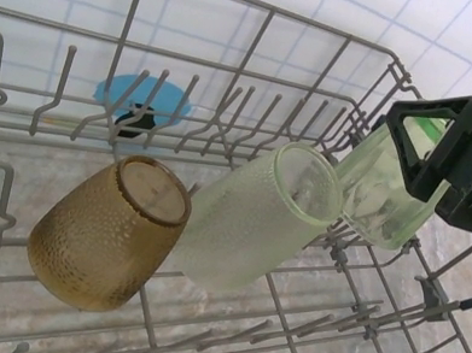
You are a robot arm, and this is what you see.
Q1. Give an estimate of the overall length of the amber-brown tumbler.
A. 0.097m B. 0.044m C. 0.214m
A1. A.

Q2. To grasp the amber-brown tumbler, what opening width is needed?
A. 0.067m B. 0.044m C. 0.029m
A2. A.

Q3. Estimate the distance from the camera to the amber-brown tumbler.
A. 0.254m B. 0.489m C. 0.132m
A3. A.

